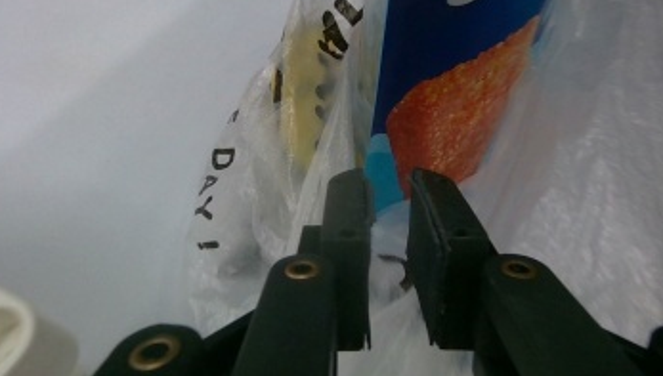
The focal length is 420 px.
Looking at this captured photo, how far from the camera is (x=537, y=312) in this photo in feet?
0.198

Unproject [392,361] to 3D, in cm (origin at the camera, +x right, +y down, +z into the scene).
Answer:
(2.5, 7.2, 17.1)

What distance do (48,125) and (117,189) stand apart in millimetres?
66

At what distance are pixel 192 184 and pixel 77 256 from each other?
6.2 cm

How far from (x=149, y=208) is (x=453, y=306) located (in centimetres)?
17.9

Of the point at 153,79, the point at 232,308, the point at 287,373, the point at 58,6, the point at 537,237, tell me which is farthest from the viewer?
the point at 58,6

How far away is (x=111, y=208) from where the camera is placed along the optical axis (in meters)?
0.214

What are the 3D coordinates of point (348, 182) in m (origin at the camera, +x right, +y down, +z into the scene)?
(0.004, -0.001, 0.101)

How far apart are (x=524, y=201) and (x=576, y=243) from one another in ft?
0.105

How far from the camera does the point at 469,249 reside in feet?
0.246

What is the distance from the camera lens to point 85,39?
0.285 meters

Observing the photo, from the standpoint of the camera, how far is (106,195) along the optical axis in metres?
0.218

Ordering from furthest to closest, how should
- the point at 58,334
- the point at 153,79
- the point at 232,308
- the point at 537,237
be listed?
the point at 153,79 → the point at 537,237 → the point at 232,308 → the point at 58,334

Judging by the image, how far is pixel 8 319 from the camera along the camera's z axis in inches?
4.08

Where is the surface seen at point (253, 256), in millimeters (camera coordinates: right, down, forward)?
(-33, 29, 176)

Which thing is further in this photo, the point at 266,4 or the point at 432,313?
the point at 266,4

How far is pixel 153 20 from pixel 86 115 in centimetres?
9.5

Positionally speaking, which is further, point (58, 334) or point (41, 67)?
point (41, 67)

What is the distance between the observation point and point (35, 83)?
25.9cm

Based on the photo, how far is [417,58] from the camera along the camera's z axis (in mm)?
120

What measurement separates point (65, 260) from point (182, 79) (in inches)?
5.03

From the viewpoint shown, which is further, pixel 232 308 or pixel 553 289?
pixel 232 308

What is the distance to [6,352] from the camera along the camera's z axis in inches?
3.96
